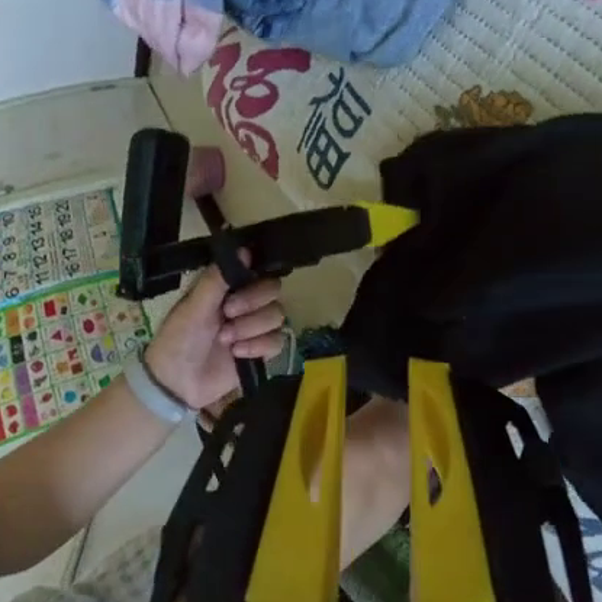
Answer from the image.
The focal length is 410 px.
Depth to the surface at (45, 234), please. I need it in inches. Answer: 56.3 in
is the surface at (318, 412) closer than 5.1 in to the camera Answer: yes
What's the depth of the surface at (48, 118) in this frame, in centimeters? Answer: 177.5 cm
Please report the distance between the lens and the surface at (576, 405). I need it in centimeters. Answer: 14.7 cm
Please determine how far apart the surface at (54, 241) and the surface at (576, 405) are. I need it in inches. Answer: 65.7 in
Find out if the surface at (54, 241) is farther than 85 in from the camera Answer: no
